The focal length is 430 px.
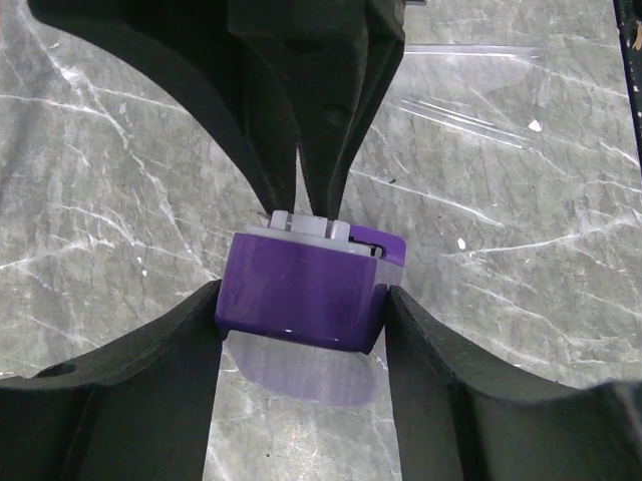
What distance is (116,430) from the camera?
0.067m

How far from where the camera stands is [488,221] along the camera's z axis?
30.7 centimetres

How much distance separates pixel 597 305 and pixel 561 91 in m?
0.161

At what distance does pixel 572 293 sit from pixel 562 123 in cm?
12.6

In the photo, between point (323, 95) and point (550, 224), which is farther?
point (550, 224)

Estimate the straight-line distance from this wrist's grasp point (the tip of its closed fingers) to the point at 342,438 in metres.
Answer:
0.177

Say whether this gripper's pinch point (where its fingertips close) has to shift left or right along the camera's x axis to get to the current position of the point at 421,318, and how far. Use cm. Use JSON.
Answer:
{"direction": "right", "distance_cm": 3.0}

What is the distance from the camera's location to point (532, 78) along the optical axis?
1.072 ft

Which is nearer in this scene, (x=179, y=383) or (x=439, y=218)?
(x=179, y=383)

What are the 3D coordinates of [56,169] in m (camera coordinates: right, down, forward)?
(-0.202, -0.054, 0.332)

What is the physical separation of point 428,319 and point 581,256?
9.63 inches

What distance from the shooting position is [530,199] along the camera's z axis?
1.014ft

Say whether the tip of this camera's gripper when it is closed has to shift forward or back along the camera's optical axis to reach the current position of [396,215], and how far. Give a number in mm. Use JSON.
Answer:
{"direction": "forward", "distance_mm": 163}

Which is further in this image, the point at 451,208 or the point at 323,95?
the point at 451,208

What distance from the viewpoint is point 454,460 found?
0.069m

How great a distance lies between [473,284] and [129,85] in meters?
0.303

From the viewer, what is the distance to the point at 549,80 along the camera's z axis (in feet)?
1.069

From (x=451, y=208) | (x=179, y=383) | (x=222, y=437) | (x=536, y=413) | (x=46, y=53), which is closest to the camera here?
(x=536, y=413)

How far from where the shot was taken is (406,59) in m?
0.335

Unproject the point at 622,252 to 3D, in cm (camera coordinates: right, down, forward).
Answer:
(21.2, 0.8, 29.8)

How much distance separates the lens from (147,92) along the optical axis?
0.341 m

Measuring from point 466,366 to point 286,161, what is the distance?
0.333 ft

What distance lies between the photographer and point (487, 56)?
1.091 ft

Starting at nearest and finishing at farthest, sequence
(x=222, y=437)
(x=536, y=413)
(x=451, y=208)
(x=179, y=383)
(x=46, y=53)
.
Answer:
(x=536, y=413)
(x=179, y=383)
(x=222, y=437)
(x=451, y=208)
(x=46, y=53)

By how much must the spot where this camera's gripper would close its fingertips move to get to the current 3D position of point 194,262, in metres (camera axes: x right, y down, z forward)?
(-0.087, -0.003, 0.163)

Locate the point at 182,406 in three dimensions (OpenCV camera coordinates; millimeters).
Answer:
(-32, 38, 98)

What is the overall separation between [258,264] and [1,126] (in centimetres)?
34.5
